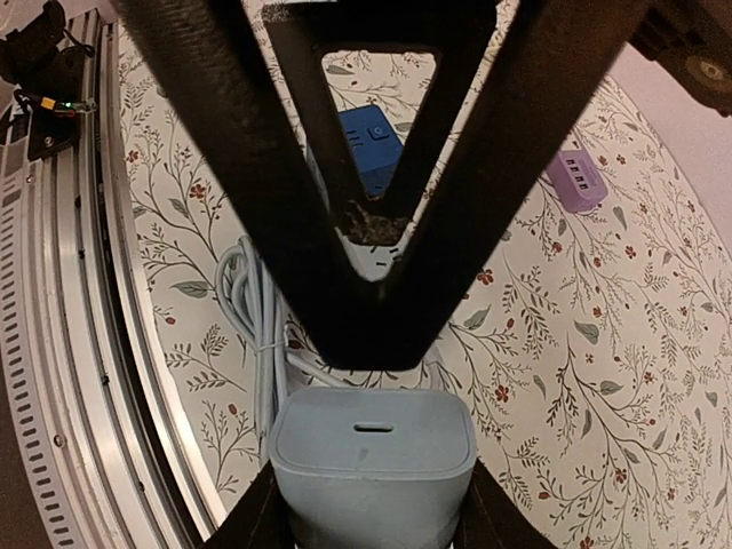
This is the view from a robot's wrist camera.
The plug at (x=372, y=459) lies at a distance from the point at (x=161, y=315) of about 0.277 meters.
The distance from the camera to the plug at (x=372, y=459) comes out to 0.068 meters.
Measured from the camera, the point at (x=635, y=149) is 0.445 meters away.
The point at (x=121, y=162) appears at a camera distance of 0.332 meters.
